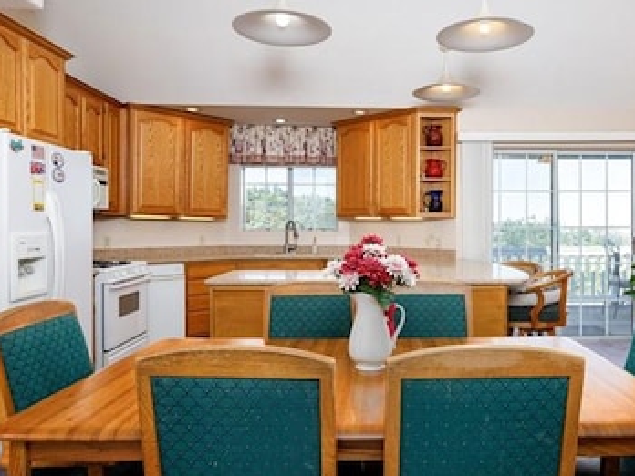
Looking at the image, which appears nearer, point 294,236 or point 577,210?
point 577,210

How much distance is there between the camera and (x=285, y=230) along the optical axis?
618 cm

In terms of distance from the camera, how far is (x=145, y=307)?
4914 millimetres

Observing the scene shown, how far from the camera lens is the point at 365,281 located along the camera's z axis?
1.66m

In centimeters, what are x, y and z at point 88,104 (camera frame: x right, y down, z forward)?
(-185, -110, 474)

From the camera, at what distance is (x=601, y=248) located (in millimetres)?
5095

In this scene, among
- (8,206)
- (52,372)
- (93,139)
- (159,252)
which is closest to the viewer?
(52,372)

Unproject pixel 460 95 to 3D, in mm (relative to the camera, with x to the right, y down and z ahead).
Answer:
(1075, -1054, 3834)

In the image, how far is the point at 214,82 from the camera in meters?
4.98

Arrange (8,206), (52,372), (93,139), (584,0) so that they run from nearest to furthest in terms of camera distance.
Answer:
(52,372) → (8,206) → (584,0) → (93,139)

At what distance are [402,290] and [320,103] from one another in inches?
122

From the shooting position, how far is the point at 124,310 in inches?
177

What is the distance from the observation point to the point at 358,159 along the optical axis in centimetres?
548

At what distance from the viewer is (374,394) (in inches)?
57.5

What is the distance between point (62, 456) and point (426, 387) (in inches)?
35.7

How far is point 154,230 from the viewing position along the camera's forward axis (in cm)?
582

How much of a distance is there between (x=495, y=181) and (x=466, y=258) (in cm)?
84

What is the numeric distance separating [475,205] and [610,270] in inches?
62.4

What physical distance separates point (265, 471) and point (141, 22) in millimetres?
4109

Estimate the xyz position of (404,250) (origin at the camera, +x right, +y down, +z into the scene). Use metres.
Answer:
(0.93, 0.13, 5.48)

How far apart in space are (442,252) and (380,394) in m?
3.93

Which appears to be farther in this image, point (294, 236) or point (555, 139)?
point (294, 236)

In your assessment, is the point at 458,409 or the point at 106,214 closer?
the point at 458,409
